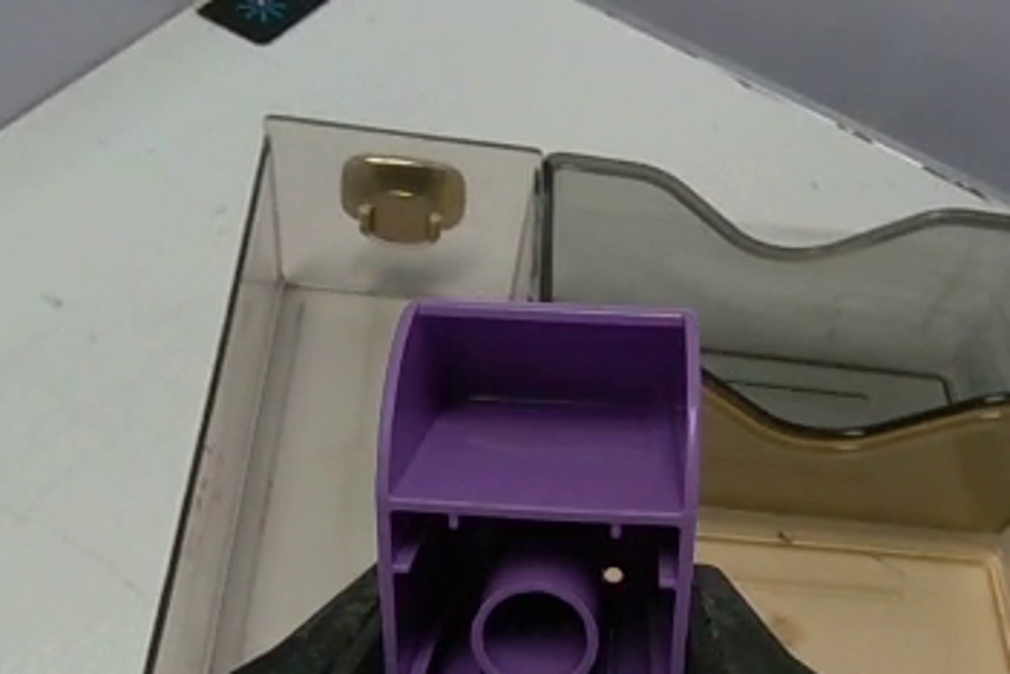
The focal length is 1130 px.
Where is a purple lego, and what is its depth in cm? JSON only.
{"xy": [539, 421], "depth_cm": 13.9}
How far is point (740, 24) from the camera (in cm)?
51.5
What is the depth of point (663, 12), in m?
0.529
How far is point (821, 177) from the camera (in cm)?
44.8
